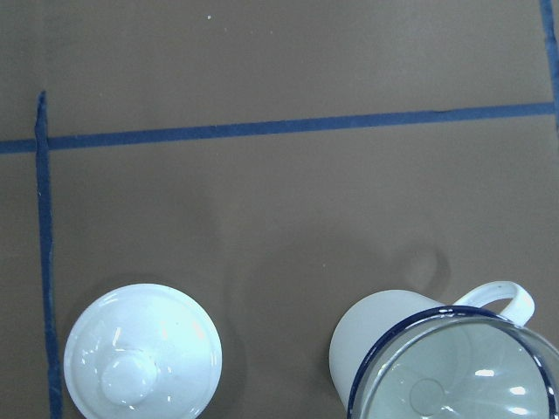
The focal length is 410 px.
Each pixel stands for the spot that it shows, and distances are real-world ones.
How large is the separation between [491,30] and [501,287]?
19.7cm

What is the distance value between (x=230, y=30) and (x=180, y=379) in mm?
251

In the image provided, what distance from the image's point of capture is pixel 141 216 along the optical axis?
296 mm

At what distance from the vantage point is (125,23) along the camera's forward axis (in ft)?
0.98

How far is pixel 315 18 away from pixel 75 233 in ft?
0.78

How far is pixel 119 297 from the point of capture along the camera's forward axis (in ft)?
0.92

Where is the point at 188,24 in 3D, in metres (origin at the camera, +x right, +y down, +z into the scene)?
(-0.068, -0.139, 0.301)

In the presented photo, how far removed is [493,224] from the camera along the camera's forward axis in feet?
1.00

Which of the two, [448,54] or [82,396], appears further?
[448,54]

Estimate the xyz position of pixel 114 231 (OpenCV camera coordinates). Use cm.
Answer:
(-12.0, 1.5, 29.5)

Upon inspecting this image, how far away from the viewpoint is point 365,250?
30.2 cm

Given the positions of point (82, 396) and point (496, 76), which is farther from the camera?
point (496, 76)

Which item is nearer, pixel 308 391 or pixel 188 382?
pixel 188 382

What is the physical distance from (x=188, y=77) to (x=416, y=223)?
20.2 centimetres

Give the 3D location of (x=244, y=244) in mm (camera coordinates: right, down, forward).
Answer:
(-26, 25, 299)

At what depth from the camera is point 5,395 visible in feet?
0.94

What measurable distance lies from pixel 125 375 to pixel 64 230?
0.12m

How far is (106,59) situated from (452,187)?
0.27m

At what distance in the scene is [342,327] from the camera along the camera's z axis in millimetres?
288

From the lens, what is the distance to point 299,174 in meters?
0.30

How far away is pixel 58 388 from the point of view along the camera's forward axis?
28.9 centimetres
